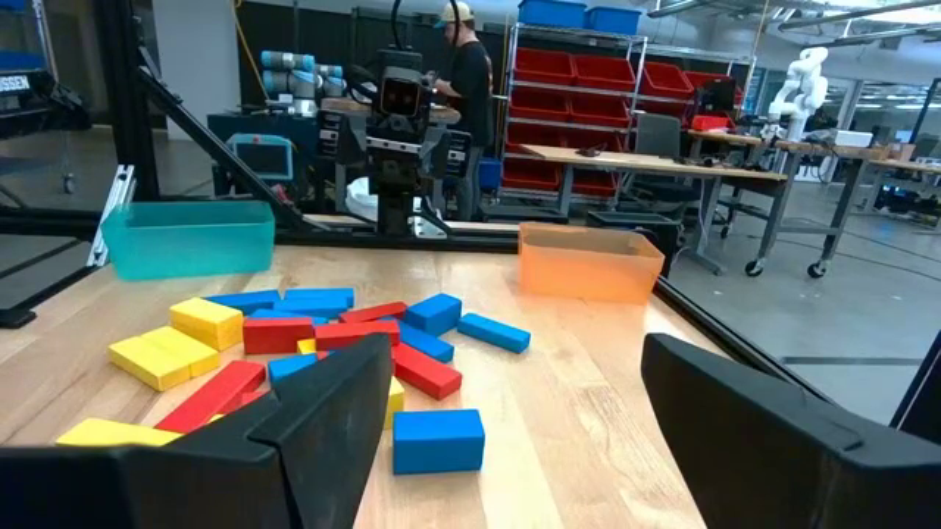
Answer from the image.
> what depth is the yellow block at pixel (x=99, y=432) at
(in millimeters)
304 mm
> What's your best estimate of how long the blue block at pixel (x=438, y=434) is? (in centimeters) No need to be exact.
6 cm
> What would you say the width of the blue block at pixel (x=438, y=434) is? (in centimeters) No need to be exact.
4 cm
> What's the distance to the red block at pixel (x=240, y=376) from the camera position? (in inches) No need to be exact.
15 in
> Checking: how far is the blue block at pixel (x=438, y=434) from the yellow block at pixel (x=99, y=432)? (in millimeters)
219 mm
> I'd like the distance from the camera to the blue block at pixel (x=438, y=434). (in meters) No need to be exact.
0.31 m
